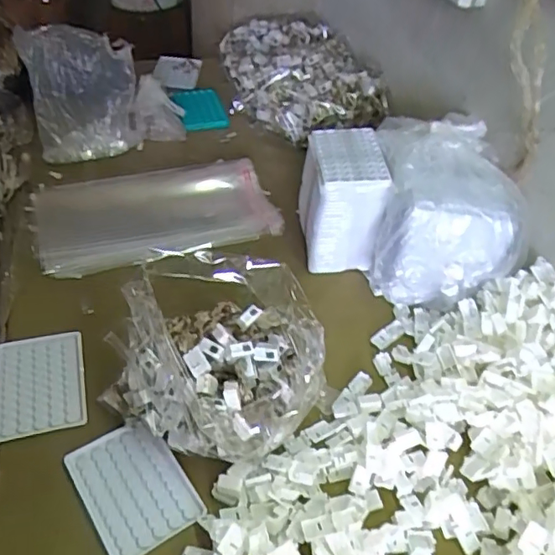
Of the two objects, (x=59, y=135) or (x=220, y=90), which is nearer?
(x=59, y=135)

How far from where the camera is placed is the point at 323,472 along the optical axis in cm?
56.6

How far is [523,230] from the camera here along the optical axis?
2.152ft

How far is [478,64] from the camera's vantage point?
0.788 metres

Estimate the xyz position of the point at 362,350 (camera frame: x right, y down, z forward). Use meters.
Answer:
(0.106, 0.091, 0.688)

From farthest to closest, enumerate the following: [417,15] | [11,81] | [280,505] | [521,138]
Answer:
[11,81]
[417,15]
[521,138]
[280,505]

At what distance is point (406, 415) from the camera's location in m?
0.613

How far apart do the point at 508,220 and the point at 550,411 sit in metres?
0.218

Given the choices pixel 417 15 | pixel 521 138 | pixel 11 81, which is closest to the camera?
pixel 521 138

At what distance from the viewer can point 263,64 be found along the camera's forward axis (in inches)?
41.13

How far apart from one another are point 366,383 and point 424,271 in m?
0.155

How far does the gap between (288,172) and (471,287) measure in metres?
0.367

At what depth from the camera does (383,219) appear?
703mm

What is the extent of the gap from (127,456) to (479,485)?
1.200ft

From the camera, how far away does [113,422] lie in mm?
585

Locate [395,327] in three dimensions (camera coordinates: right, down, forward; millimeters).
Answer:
(152, 64, 714)

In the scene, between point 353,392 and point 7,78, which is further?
point 7,78

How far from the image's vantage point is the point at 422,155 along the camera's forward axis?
0.664 metres

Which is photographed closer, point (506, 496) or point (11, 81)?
point (506, 496)

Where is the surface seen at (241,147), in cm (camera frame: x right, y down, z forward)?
(-6.5, -23.0, 98.2)

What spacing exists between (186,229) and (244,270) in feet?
0.754

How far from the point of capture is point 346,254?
762 mm

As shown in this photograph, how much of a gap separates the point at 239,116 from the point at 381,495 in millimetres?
711
